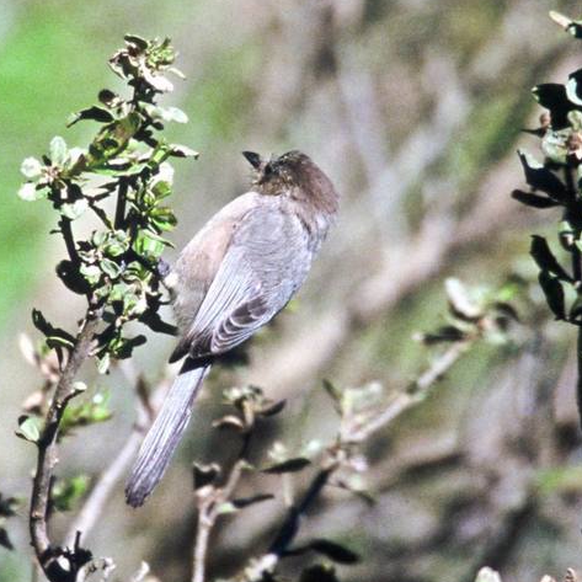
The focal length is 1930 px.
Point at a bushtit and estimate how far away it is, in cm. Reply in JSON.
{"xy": [238, 287], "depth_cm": 60.6}
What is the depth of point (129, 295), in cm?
45.0
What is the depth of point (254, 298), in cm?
59.9
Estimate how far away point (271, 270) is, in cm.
60.5
